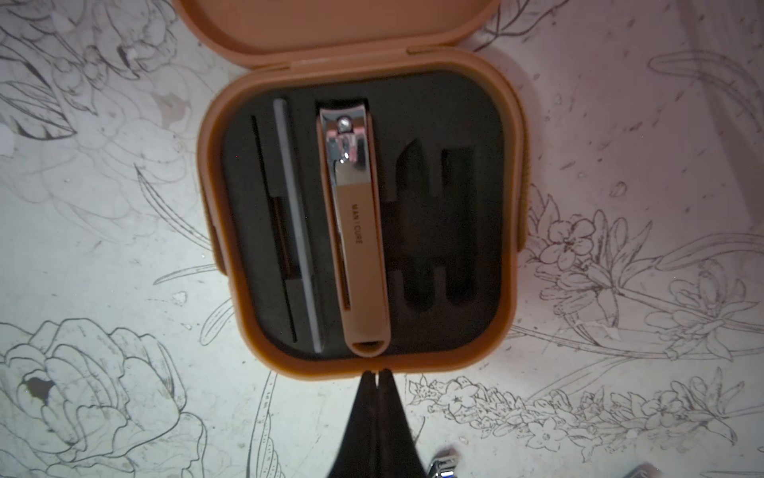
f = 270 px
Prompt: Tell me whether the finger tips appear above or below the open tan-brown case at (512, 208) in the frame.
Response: Below.

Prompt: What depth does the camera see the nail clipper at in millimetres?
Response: 95 mm.

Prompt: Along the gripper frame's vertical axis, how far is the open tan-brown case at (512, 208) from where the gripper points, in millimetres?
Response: Up by 53 mm.

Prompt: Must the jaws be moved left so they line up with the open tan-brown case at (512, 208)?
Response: No.

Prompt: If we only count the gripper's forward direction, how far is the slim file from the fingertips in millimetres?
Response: 25 mm.

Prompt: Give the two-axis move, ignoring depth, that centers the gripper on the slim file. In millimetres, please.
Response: Left by 30 mm, then up by 44 mm.

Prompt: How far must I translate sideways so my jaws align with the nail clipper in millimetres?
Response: Left by 8 mm.

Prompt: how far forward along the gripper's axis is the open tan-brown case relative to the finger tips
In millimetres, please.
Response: 27 mm.

